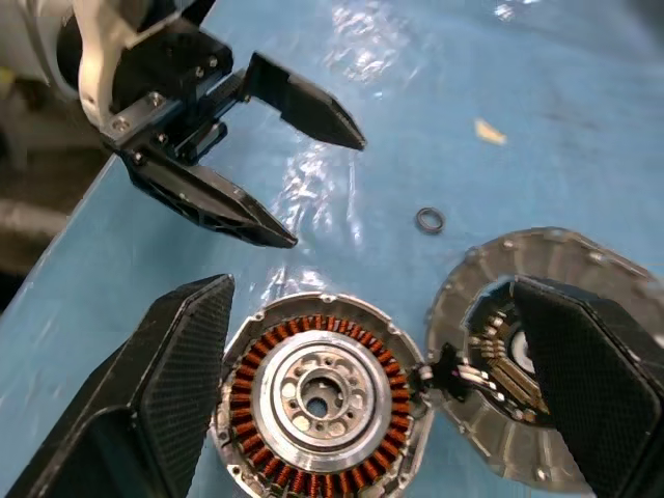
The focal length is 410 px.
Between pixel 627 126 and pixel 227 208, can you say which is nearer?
pixel 227 208

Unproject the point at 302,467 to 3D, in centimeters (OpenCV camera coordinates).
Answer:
(-1.0, 8.4, 15.7)

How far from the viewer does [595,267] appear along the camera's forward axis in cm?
13.4

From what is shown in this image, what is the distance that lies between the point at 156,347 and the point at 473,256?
0.136 meters

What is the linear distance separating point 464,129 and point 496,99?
7.1 cm

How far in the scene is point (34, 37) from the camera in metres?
0.178

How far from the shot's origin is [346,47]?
397mm

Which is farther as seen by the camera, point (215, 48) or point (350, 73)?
point (350, 73)

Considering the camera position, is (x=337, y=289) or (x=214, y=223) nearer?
(x=214, y=223)

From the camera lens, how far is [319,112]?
7.94 inches

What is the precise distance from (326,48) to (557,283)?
36.5 centimetres

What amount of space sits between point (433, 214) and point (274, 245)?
0.153 meters

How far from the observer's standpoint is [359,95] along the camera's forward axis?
355 mm

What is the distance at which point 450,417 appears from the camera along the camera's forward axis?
16.7cm

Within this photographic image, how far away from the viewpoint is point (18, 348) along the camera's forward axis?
0.626ft

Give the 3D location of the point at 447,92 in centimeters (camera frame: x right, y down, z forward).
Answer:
(11.3, -14.7, 38.1)

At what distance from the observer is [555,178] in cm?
33.4

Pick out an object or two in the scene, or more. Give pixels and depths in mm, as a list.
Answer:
- silver hub [315,391]: 179 mm
